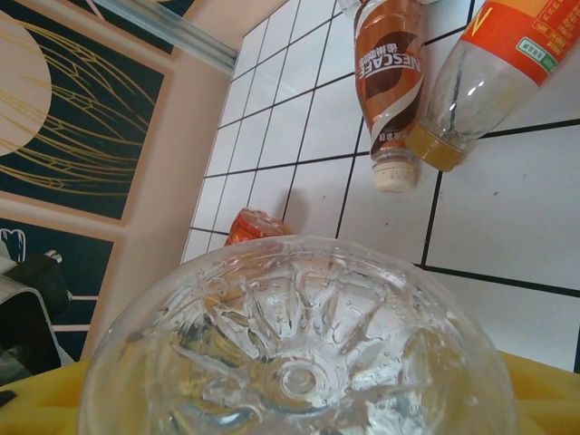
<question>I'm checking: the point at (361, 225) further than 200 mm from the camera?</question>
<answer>yes</answer>
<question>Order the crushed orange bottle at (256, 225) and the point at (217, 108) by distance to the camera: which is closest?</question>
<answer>the crushed orange bottle at (256, 225)</answer>
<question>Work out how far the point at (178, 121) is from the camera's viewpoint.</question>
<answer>approx. 738 mm</answer>
